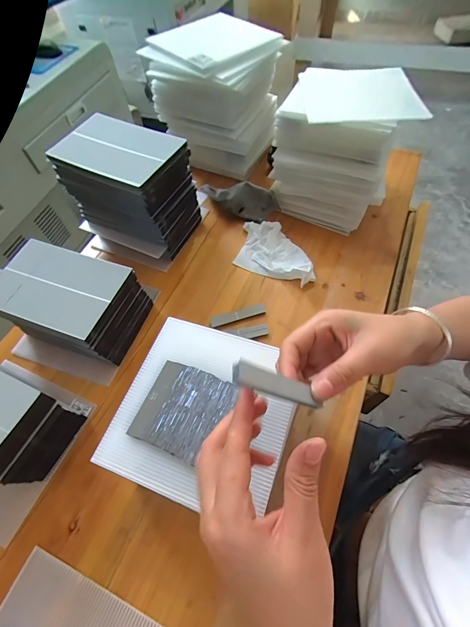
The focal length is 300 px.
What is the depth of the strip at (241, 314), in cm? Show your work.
Endpoints: (209, 324), (265, 307)
True size ≈ 8.6 cm
Size in pixels = √((265 - 209)² + (324 - 307)²) = 59 px
Depth = focal length · true size / size in pixels = 300 · 8.6 / 59 = 43.7 cm
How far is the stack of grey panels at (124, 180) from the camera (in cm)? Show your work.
Endpoints: (46, 157), (200, 208)
True size ≈ 25.7 cm
Size in pixels = √((200 - 46)² + (208 - 157)²) = 162 px
Depth = focal length · true size / size in pixels = 300 · 25.7 / 162 = 47.6 cm
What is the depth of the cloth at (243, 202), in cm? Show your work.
Endpoints: (203, 185), (273, 211)
True size ≈ 13.6 cm
Size in pixels = √((273 - 203)² + (211 - 185)²) = 75 px
Depth = focal length · true size / size in pixels = 300 · 13.6 / 75 = 54.4 cm
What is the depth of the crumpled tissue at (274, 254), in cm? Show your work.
Endpoints: (236, 255), (315, 279)
True size ≈ 13.6 cm
Size in pixels = √((315 - 236)² + (279 - 255)²) = 83 px
Depth = focal length · true size / size in pixels = 300 · 13.6 / 83 = 49.2 cm
